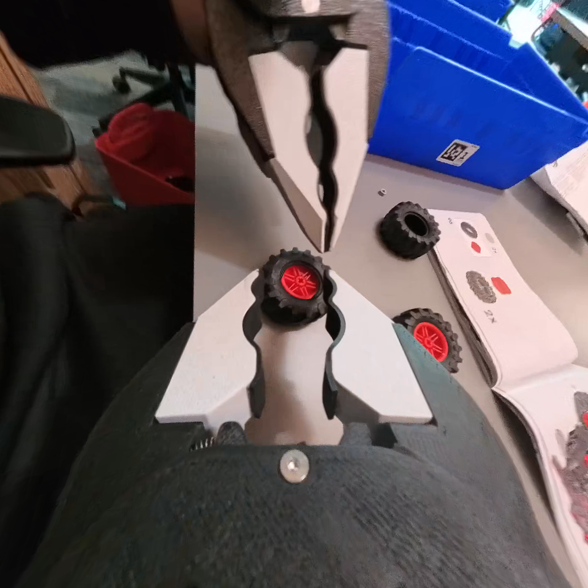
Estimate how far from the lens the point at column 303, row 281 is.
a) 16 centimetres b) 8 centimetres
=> a
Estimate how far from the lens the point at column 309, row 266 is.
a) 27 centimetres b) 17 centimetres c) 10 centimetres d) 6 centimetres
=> b
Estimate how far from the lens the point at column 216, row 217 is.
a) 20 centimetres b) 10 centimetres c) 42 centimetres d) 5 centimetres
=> a
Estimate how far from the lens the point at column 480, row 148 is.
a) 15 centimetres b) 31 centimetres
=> b
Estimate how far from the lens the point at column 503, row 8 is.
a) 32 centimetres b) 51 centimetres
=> b
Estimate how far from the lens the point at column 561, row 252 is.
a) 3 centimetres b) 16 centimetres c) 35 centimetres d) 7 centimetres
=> c
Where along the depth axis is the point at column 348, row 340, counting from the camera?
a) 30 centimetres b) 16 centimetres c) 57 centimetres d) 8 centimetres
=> d
